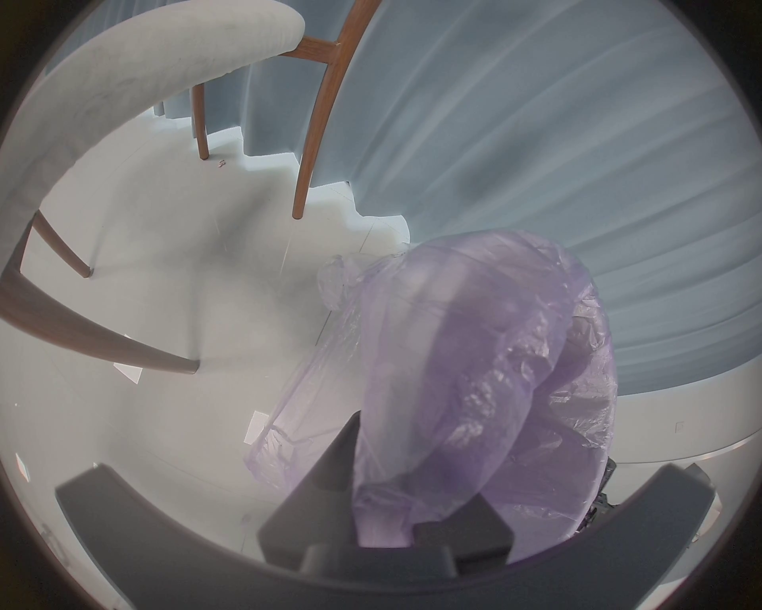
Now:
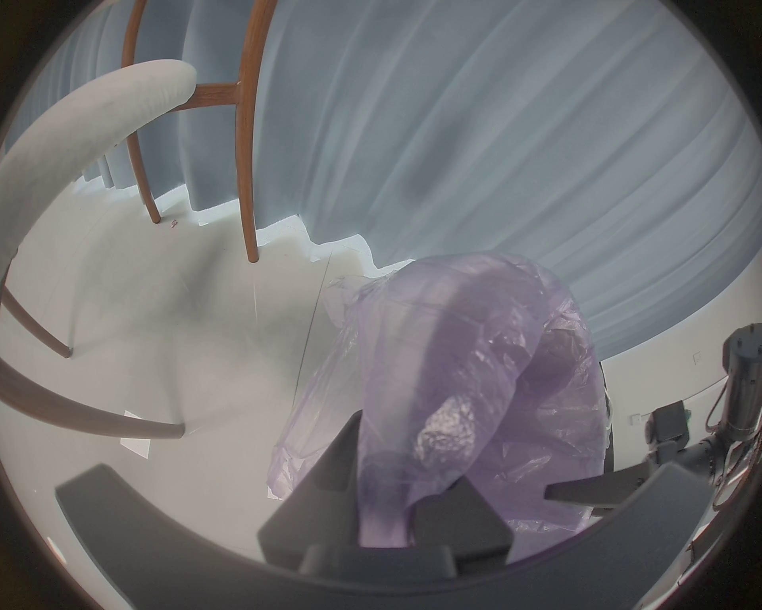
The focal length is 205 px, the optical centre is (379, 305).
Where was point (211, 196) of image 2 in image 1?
[266, 145]
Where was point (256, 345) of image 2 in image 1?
[285, 299]
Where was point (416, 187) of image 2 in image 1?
[472, 187]
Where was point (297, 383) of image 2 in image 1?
[316, 343]
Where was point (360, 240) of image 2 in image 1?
[401, 221]
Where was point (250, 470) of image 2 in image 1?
[254, 416]
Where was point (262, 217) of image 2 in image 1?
[315, 176]
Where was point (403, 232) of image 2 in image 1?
[448, 225]
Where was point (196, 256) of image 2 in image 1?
[240, 200]
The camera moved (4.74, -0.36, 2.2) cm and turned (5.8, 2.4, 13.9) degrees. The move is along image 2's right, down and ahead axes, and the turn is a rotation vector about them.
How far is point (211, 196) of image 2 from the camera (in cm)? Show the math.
In image 1: (266, 145)
Lens distortion: too large to triangulate
Depth by eye ≈ 42.1 cm
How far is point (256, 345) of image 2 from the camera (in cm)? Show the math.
In image 1: (285, 299)
Lens distortion: too large to triangulate
Depth by eye ≈ 40.6 cm
